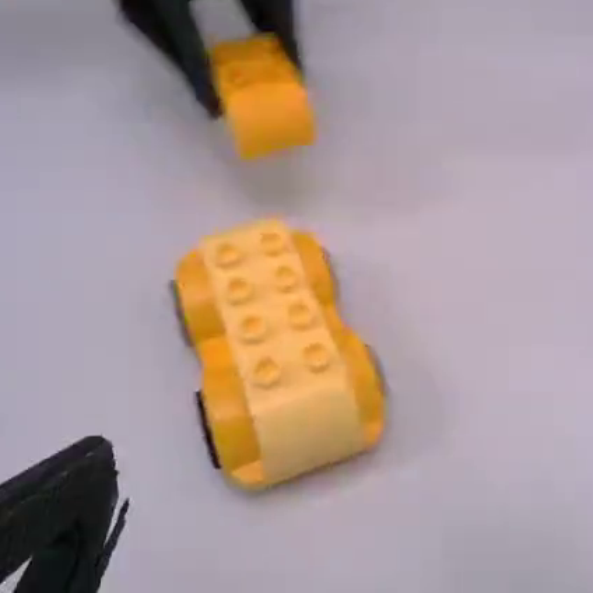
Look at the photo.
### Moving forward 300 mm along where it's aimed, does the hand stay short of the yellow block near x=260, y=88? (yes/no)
No.

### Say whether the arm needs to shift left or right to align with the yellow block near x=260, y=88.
Left.

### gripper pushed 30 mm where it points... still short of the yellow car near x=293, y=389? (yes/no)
Yes.

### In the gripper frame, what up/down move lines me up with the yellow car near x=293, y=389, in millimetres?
35 mm down.

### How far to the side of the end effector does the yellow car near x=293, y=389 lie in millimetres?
27 mm left.

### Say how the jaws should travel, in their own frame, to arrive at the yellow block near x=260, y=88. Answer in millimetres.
46 mm left, then 41 mm up, then 148 mm forward.

